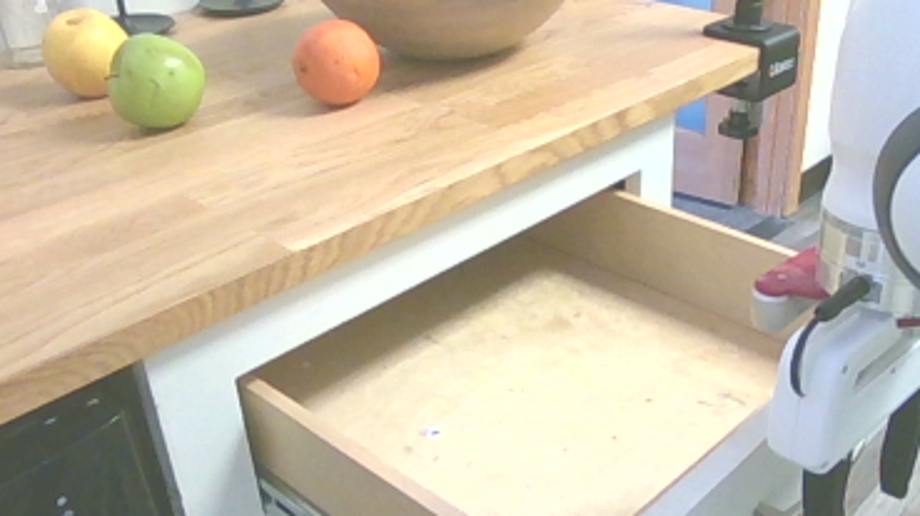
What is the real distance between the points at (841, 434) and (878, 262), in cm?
9.5
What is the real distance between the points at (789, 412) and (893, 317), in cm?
8.2
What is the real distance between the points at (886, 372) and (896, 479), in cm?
13.8
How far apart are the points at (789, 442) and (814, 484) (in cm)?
6.9
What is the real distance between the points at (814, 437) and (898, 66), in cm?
19.4
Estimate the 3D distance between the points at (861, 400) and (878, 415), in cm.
3.2
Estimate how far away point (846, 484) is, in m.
0.57
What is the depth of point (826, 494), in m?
0.57
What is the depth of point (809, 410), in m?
0.51
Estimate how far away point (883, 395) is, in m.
0.56
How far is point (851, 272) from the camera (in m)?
0.53
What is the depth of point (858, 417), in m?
0.54
